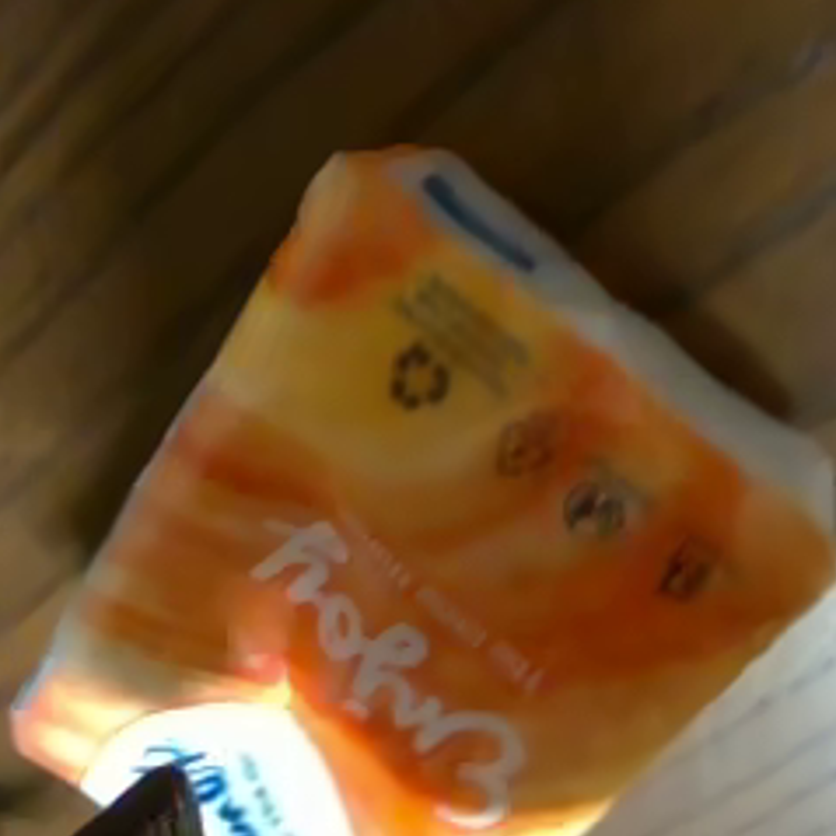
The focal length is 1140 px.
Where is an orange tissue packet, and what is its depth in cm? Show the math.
Location: (435, 571)
Edges: (187, 405), (632, 777)
Size in the image = √((632 − 187)² + (777 − 405)²) = 580 px
Real size ≈ 5.0 cm
Distance = focal length × real size ÷ size in the image = 1140 × 5.0 ÷ 580 = 9.8 cm
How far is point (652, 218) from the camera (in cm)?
10.8
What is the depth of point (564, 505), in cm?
9.0
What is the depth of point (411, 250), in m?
0.089
